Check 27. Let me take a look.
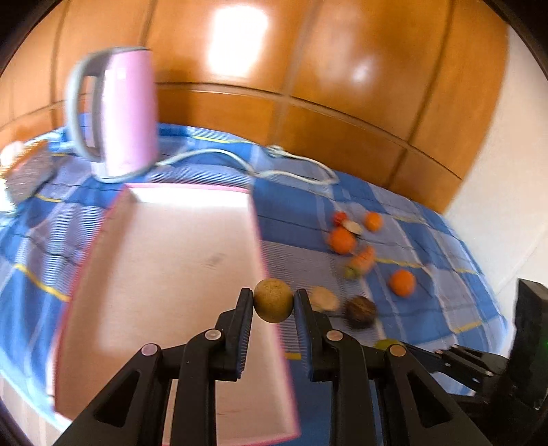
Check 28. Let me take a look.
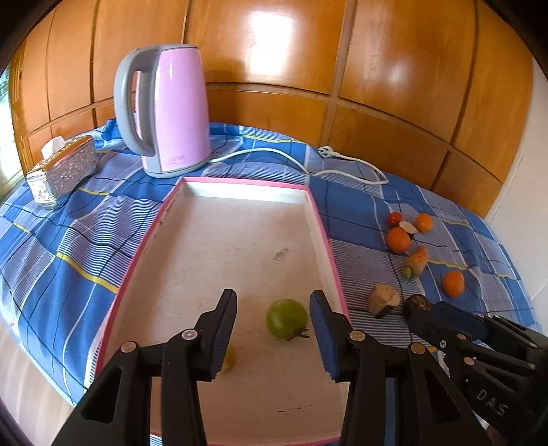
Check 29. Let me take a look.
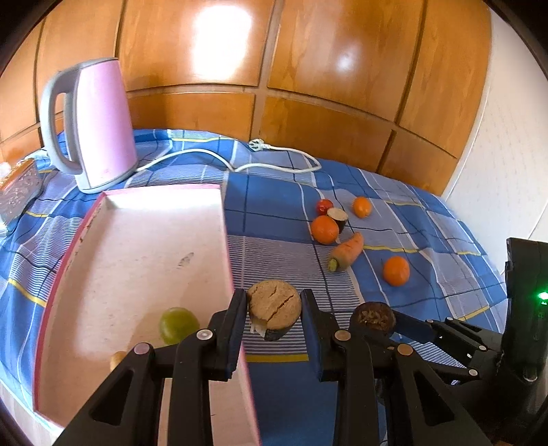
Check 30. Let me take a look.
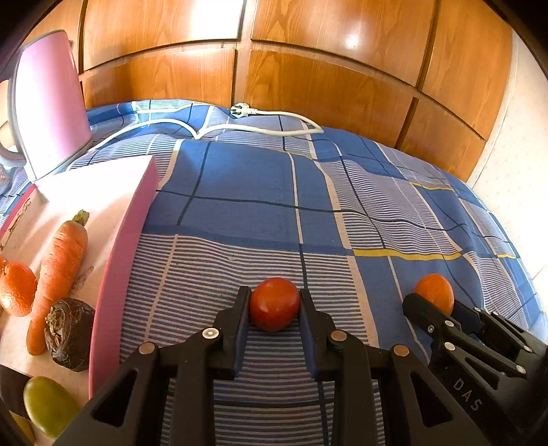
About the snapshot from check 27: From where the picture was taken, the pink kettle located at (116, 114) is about 8.4 in away.
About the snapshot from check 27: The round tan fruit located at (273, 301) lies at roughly 4.4 in from the camera.
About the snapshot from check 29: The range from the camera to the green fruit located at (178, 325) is 5.2 in.
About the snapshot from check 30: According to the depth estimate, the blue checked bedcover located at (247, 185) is 7.6 in from the camera.
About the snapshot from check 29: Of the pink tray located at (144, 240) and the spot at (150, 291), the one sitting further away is the pink tray located at (144, 240).
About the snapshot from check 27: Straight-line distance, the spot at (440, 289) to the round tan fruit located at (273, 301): 14.6 in.
